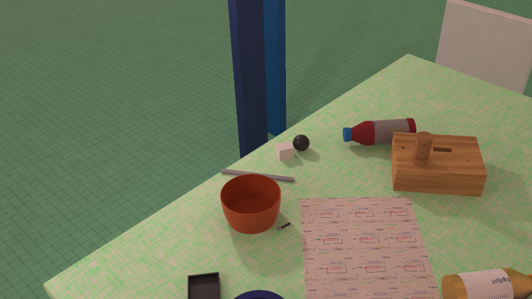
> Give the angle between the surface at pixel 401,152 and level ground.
1°
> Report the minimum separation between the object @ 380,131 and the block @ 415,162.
12mm
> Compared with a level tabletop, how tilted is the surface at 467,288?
24°
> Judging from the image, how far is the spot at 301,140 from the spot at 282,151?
46mm
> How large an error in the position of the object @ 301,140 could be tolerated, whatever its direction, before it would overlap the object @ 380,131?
75mm
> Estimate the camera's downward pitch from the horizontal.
37°
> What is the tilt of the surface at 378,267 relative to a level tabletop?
0°
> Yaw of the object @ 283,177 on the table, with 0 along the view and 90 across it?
76°
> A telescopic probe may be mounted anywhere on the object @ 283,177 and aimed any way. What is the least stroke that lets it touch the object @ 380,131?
149mm
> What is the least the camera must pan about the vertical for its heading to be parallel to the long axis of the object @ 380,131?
87°
